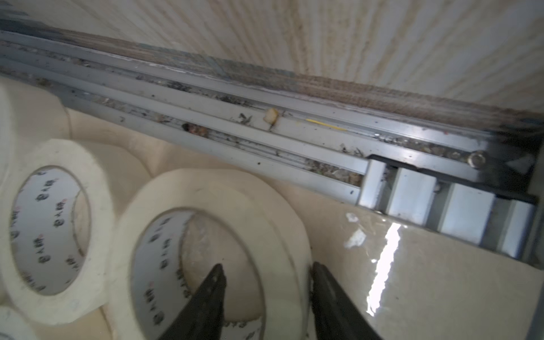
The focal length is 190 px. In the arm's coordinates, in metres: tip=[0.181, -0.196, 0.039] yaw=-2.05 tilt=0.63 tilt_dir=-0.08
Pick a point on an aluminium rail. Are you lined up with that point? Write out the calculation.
Aluminium rail: pixel (265, 138)
Going straight down, the gripper lands at: (269, 277)
Offset right in the picture ≈ -0.019 m
Offset up in the picture ≈ 0.079 m
Picture right, in the arm's axes = (cos(yaw), sin(yaw)) = (cos(-2.05), sin(-2.05)) = (-0.461, -0.887)
Picture up, in the arm's axes = (-sin(yaw), cos(yaw)) = (0.887, -0.461)
Move = offset right × picture right + offset up × picture up = -0.019 × (-0.461, -0.887) + 0.079 × (0.887, -0.461) = (0.079, -0.020) m
Target = tip + move = (0.181, -0.196) + (0.079, -0.020) = (0.260, -0.216) m
Length of the move = √(0.079² + (-0.020)²) = 0.081 m
Lined up (within 0.02 m)? 0.081 ≥ 0.02, so no
